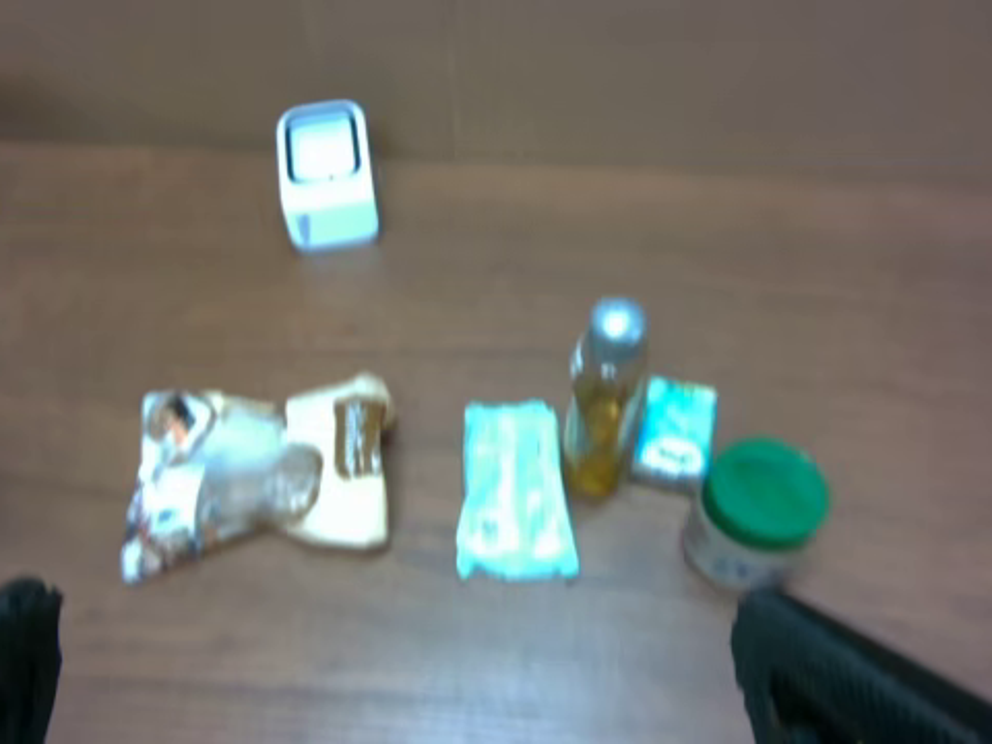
| the teal packet @ (513, 530) width, estimated | 7cm |
| distance camera to the teal packet @ (513, 530) | 45cm |
| length (the teal packet @ (513, 530)) | 13cm |
